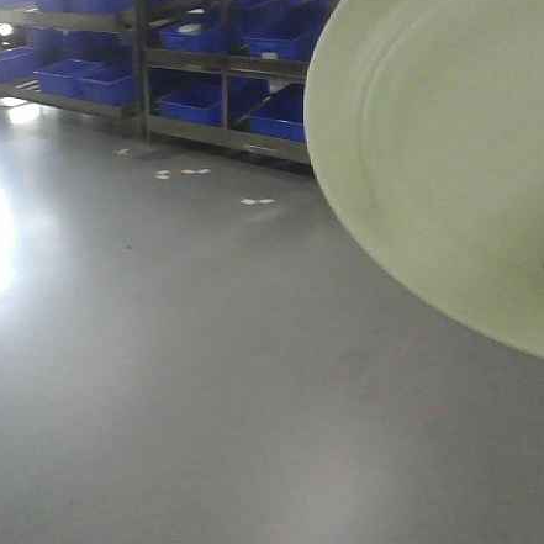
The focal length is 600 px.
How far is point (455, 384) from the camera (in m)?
1.54
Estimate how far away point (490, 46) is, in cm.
27.2
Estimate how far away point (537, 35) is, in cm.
26.8
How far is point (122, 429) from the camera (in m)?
1.42
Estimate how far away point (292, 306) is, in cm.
195.8
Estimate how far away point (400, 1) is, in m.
0.28
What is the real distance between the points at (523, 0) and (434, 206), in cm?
11.9
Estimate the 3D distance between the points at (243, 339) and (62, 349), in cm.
52.1
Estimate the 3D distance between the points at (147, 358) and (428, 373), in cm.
76.1
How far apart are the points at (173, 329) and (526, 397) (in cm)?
97.9
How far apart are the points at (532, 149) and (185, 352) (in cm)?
153.4
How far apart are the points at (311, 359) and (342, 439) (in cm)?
31.2
